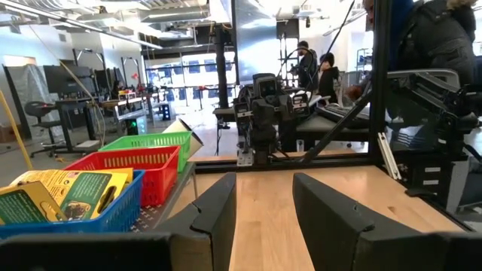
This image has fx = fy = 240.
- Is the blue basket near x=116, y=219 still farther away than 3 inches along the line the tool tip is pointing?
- yes
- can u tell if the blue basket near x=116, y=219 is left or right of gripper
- left
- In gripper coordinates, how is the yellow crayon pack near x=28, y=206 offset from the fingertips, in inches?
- left by 8.1 inches, down by 3.1 inches, forward by 3.4 inches
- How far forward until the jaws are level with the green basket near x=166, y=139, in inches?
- roughly 15.0 inches
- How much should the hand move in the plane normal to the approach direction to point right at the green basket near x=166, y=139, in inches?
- left by 6.7 inches, down by 4.8 inches
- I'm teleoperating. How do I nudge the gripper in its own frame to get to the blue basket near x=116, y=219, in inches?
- left by 5.5 inches, down by 4.2 inches, forward by 4.1 inches
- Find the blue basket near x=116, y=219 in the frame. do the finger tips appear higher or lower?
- higher
